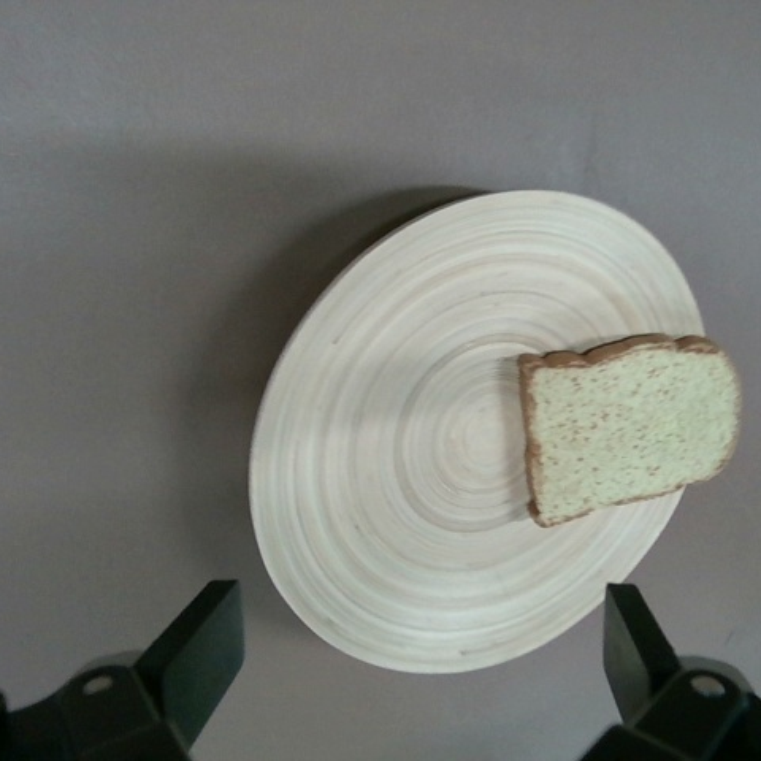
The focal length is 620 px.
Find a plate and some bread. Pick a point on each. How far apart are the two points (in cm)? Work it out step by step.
Plate: pixel (409, 458), depth ~ 36.9 cm
Bread: pixel (631, 425), depth ~ 39.9 cm
Offset across the image ~ 14.3 cm
Depth offset = 39.9 - 36.9 = 3.0 cm
Distance = sqrt(offset across the image**2 + depth offset**2) = sqrt(14.3**2 + 3.0**2) = 14.6 cm
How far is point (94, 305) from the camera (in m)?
0.28
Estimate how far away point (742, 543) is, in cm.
58.1
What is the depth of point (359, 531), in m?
0.36
